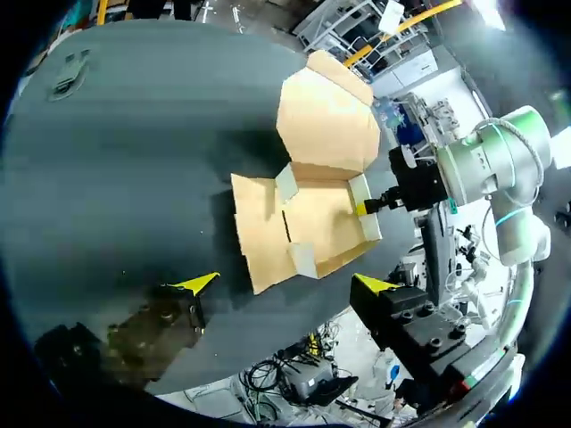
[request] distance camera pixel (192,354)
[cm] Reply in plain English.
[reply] From where the picture was taken, pixel (192,354) is about 14.2 centimetres away.
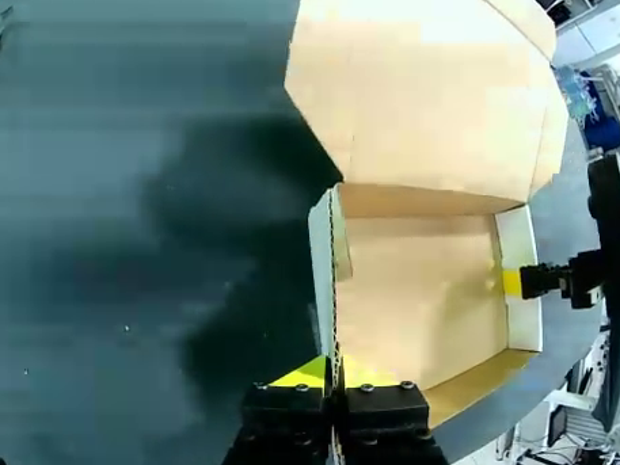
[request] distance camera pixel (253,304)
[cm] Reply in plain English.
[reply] From where the picture was taken, pixel (253,304) is about 15.7 centimetres away.
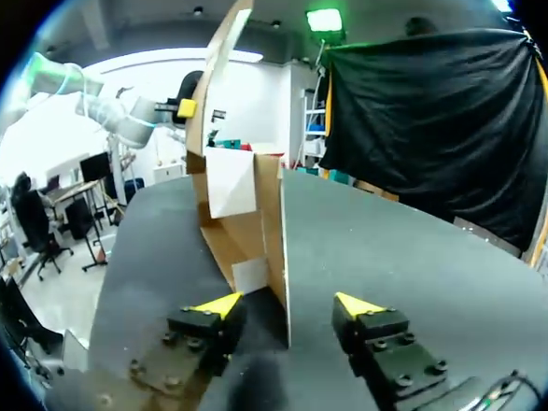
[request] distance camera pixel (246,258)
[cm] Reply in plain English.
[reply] From where the picture was taken, pixel (246,258) is about 24.8 centimetres away.
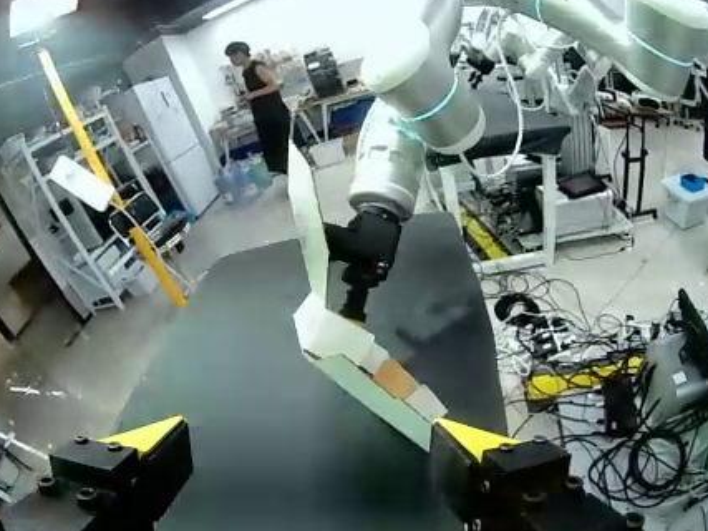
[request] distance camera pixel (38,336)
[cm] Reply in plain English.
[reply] From where the picture was taken, pixel (38,336) is about 295.5 centimetres away.
